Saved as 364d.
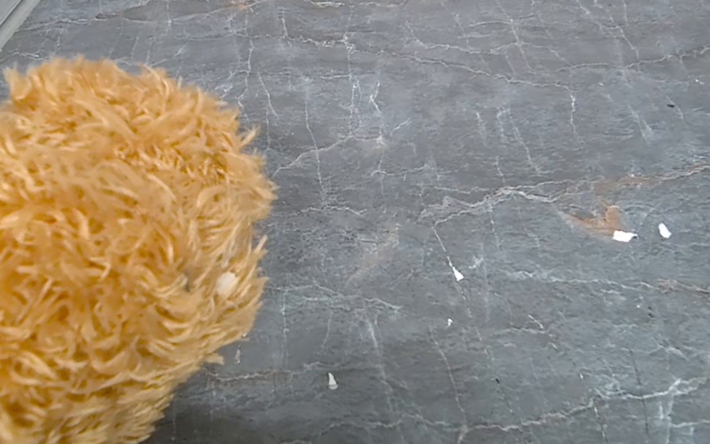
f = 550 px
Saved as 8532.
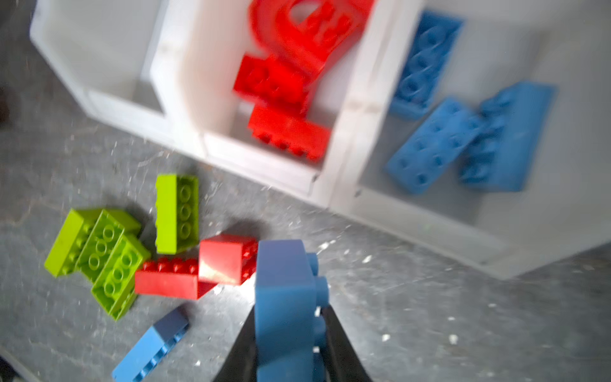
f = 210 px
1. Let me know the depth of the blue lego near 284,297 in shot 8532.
about 2.6 in
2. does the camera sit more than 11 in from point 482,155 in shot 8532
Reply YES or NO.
NO
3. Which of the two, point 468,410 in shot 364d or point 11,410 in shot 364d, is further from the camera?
point 468,410 in shot 364d
